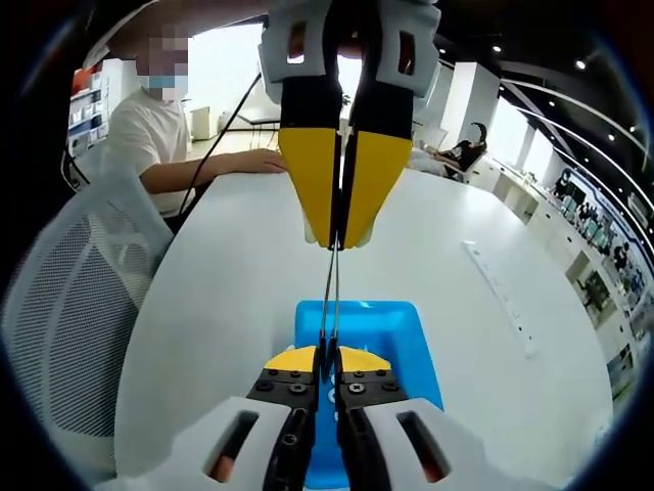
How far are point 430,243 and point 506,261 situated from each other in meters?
0.244

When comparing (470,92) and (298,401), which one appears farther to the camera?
(470,92)

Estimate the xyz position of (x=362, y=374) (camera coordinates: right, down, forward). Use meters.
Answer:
(0.014, 0.051, 0.078)

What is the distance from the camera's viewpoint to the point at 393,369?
201mm

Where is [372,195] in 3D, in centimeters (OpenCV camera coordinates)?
(1.6, -2.0, 7.7)

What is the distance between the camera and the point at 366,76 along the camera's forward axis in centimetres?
6.1

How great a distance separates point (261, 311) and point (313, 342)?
71mm

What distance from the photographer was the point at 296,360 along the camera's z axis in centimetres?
8.9

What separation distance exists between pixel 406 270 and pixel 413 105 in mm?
292

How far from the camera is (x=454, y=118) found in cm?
291.2

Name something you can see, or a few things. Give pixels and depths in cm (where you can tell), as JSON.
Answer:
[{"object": "tweezers", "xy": [333, 297]}, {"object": "container", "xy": [404, 338], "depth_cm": 21.0}]

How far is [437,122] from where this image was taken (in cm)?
309.8

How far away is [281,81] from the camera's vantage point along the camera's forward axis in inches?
2.46

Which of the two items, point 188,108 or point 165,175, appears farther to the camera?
point 188,108

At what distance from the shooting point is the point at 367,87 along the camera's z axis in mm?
62

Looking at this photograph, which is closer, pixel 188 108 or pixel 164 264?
pixel 164 264

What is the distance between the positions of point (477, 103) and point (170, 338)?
15.320 ft

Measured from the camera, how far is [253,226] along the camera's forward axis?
0.351 meters
